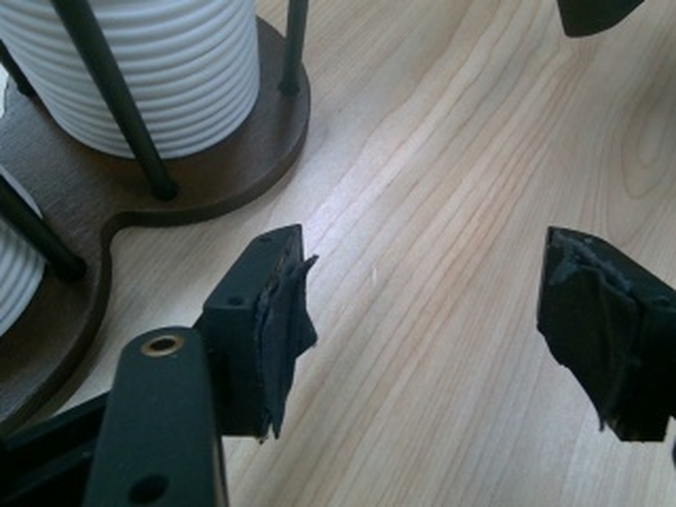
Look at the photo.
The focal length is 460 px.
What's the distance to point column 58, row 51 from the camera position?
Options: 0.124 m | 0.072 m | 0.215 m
0.124 m
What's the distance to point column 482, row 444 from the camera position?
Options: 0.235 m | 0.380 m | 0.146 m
0.146 m
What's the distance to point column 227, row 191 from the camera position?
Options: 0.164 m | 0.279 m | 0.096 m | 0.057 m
0.164 m
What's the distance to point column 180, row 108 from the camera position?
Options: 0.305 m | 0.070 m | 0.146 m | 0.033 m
0.146 m
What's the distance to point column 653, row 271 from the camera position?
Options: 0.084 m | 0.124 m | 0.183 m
0.183 m
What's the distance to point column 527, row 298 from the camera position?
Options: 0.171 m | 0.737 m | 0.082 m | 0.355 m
0.171 m
